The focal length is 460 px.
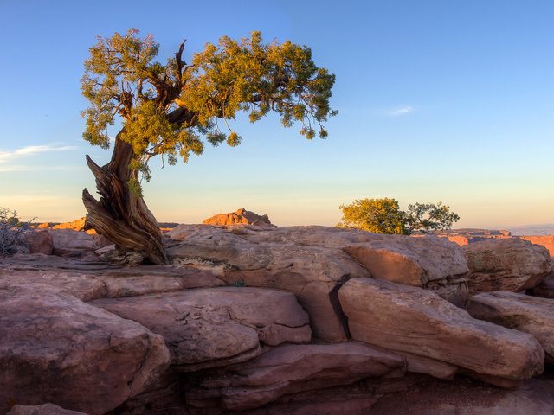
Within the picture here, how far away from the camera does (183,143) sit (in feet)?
43.2

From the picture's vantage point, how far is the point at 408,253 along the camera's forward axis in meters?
12.8

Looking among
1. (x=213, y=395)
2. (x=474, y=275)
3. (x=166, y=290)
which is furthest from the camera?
(x=474, y=275)

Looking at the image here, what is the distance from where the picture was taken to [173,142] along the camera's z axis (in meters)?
13.1

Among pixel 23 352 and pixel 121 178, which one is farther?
pixel 121 178

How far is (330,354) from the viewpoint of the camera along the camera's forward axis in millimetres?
9602

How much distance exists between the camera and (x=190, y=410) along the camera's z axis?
895cm

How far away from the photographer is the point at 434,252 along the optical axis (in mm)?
13953

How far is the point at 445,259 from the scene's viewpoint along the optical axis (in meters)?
13.9

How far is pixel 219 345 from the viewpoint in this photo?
8.92 metres

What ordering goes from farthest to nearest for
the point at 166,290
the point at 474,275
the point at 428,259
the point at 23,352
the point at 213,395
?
the point at 474,275, the point at 428,259, the point at 166,290, the point at 213,395, the point at 23,352

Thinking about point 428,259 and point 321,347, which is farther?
point 428,259

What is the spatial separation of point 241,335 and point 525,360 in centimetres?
584

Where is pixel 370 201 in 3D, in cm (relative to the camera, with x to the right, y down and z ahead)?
(848, -52, 4192)

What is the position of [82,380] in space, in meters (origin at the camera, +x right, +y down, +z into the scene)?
(-3.09, 2.76, 7.21)

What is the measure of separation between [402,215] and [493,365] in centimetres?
3280

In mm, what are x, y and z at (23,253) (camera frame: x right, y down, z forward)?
(-8251, 1507, 14751)

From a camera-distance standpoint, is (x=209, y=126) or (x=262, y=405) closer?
(x=262, y=405)

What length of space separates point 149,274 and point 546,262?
13.8 m

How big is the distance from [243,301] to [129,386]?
11.5 ft

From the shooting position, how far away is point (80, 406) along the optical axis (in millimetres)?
7180

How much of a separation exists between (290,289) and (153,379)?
4859 mm

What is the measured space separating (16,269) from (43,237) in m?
6.41
